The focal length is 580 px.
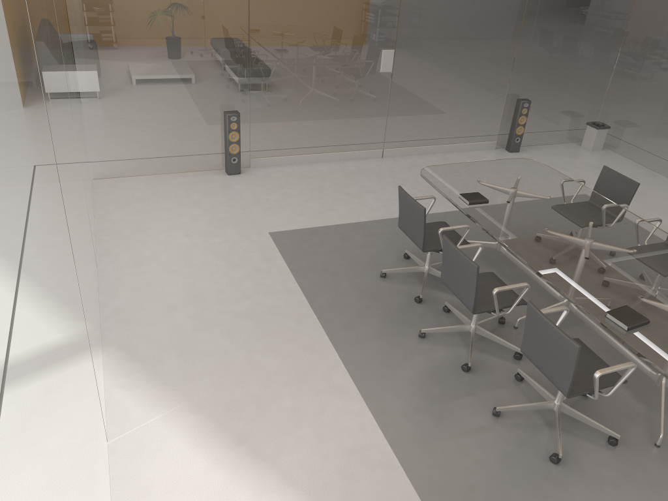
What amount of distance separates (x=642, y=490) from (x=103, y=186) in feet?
17.7

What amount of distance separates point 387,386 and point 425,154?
442 cm

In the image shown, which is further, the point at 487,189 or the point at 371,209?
the point at 371,209

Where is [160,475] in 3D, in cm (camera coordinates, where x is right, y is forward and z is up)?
(-92, 307, -119)

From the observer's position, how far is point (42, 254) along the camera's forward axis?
63.8 inches

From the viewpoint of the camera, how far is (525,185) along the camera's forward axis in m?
4.99

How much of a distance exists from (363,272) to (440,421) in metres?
1.70

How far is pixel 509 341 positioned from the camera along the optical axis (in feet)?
14.0

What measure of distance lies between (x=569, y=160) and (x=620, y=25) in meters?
1.90

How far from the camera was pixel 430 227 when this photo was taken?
190 inches

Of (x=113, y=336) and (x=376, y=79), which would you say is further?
(x=376, y=79)

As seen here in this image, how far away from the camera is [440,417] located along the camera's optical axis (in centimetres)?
356

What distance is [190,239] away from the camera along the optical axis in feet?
17.2

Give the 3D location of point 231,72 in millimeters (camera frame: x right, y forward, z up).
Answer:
(-1086, 6156, 1892)

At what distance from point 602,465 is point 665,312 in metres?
0.98

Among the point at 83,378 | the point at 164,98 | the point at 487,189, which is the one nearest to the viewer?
the point at 83,378

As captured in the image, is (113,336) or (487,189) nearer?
(113,336)

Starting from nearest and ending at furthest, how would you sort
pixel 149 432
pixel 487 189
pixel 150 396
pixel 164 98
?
pixel 149 432
pixel 150 396
pixel 487 189
pixel 164 98

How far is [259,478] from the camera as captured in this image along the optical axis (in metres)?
3.10

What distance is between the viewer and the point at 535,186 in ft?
16.4

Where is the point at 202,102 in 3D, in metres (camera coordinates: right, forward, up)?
(-1.41, 6.20, 1.58)

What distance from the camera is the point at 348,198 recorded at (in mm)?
6223

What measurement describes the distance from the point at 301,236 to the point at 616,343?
9.11ft
